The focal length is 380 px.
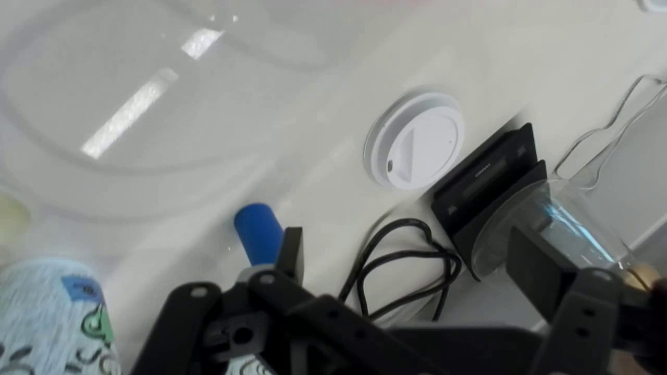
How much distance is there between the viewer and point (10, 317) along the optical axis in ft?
0.602

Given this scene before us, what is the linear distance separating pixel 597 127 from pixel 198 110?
1.464 ft

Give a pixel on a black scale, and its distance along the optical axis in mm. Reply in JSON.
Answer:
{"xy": [487, 177], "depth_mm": 369}

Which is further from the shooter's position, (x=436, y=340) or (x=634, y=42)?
(x=634, y=42)

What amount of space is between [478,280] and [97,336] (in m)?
0.415

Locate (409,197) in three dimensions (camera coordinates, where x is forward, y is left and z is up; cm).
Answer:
(35.4, -6.8, -0.7)

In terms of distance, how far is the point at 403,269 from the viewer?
0.421 metres

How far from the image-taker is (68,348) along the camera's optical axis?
180mm

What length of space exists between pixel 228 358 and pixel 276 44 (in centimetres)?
16.5

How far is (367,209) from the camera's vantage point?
0.335 meters

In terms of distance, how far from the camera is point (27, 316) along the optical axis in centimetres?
18.6

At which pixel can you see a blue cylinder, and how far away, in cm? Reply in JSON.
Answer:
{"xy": [259, 232], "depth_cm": 25.4}

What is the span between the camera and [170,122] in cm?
21.1

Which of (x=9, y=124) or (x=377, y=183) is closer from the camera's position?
(x=9, y=124)

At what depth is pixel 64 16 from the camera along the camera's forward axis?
16.5cm

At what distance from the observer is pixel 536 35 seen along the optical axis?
12.08 inches

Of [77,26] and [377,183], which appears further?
[377,183]

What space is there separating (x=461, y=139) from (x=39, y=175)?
0.937 feet

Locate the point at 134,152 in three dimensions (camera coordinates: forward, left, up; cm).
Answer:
(21.1, 11.1, 2.1)
